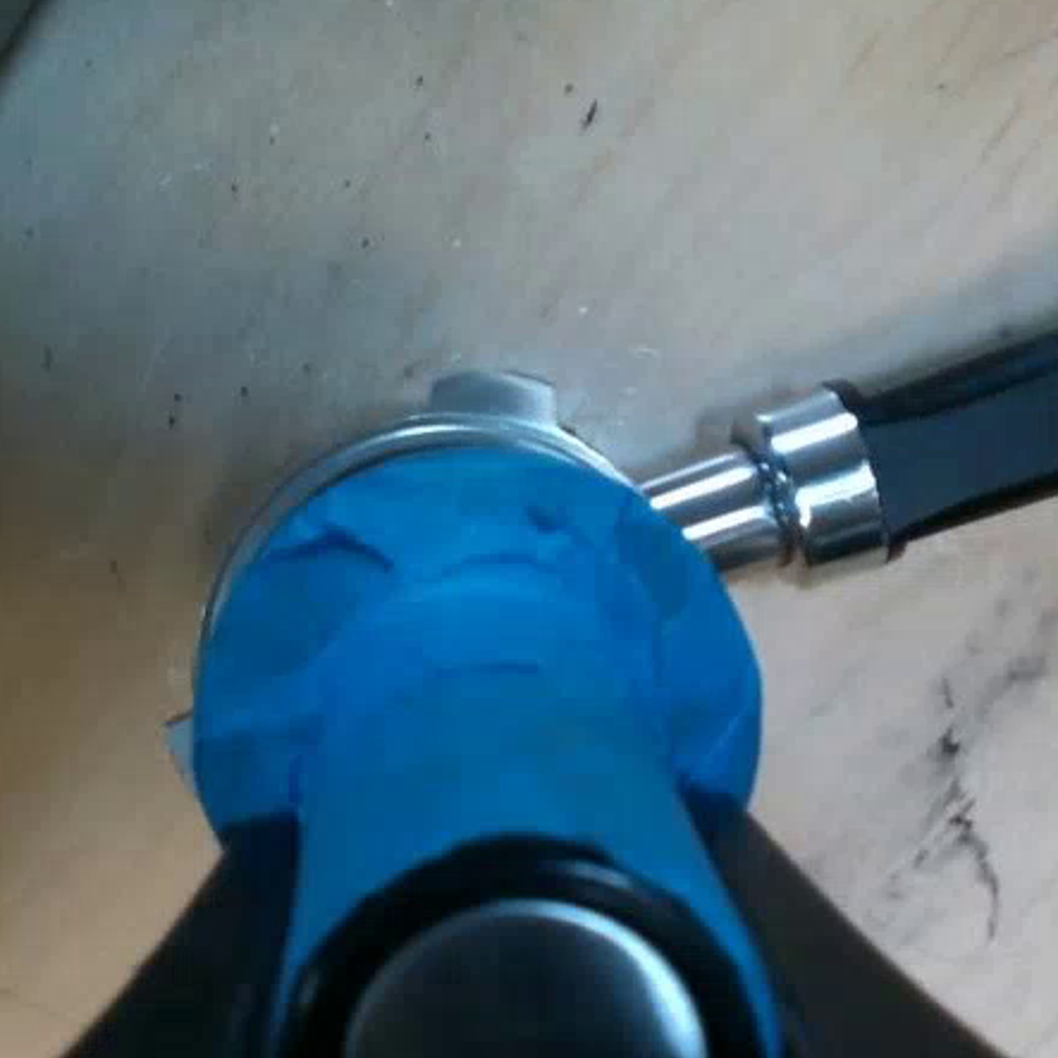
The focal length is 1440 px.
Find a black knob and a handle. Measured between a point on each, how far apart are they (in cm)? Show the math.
Black knob: at (519, 1018), depth ≈ 7.7 cm
Handle: at (1032, 433), depth ≈ 19.0 cm
Gap in the image plane ≈ 8.5 cm
Depth gap = 19.0 - 7.7 = 11.3 cm
Distance = √(gap in the image plane² + depth gap²) = √(8.5² + 11.3²) = 14.1 cm
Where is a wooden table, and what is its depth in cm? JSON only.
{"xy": [17, 708], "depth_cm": 20.1}
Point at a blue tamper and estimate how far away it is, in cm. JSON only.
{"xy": [471, 636], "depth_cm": 10.7}
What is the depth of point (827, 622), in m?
0.21
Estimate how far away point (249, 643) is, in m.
0.12
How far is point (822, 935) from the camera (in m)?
0.09
